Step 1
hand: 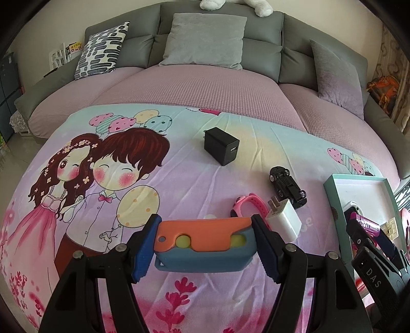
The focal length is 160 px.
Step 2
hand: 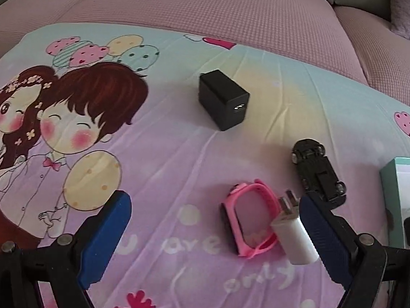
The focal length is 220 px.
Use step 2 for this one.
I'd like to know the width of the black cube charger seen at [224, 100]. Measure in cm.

Best guess: 6.4 cm.

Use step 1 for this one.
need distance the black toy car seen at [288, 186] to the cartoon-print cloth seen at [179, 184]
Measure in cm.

I get 15.7 cm.

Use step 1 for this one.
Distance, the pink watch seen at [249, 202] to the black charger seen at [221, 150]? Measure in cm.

About 8.7 cm apart.

